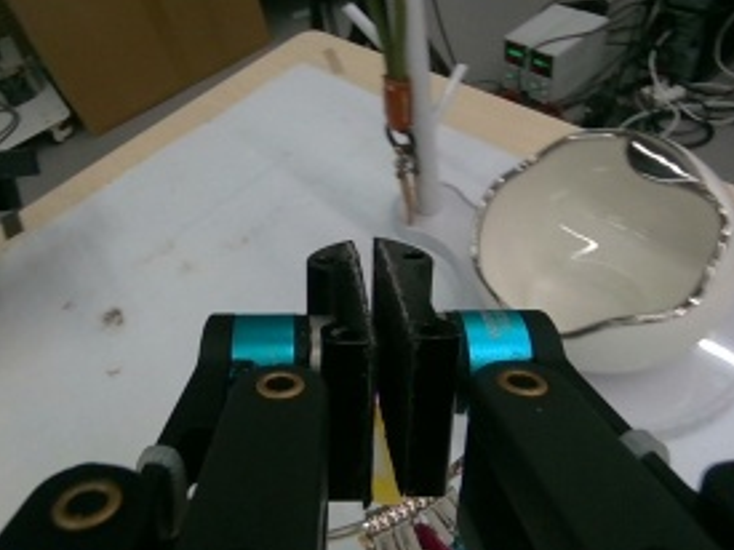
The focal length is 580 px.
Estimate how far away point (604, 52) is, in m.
1.52
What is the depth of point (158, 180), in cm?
59.1
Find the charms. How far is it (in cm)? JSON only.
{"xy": [407, 545], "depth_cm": 30.5}
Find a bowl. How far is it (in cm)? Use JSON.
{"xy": [604, 249], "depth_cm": 36.2}
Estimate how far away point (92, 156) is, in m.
1.89
